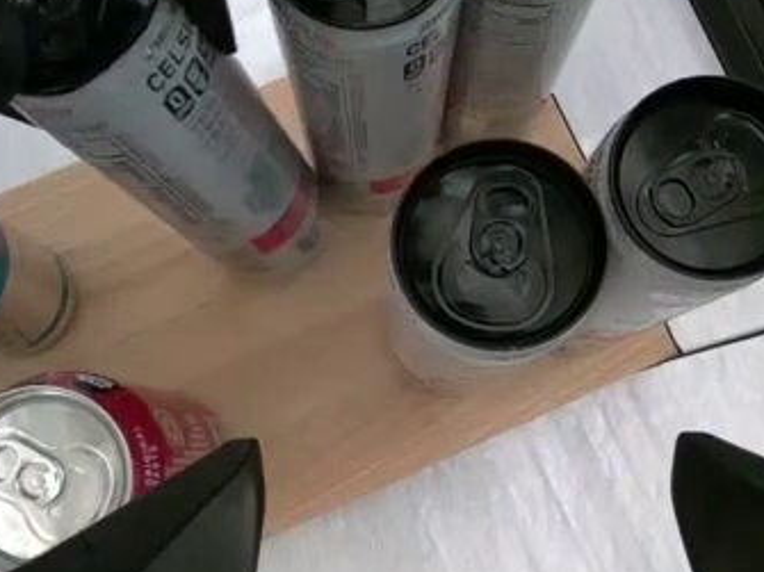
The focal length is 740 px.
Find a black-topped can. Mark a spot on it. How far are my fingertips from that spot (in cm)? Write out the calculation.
Where the fingertips would meet: pixel (471, 484), depth ≈ 10.9 cm
Black-topped can: pixel (498, 240), depth ≈ 18.1 cm
Forward = object depth − fingertip depth = 18.1 − 10.9 = 7.2 cm
Right of the fingertips ≈ 1.4 cm
Down from the fingertips ≈ -4.7 cm
Straight-line distance = √(forward² + right² + down²) = √(7.2² + 1.4² + (-4.7)²) = 8.7 cm
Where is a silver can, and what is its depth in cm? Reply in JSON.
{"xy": [366, 3], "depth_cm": 19.4}
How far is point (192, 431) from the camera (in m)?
0.26
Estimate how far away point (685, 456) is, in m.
0.10
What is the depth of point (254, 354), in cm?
33.1
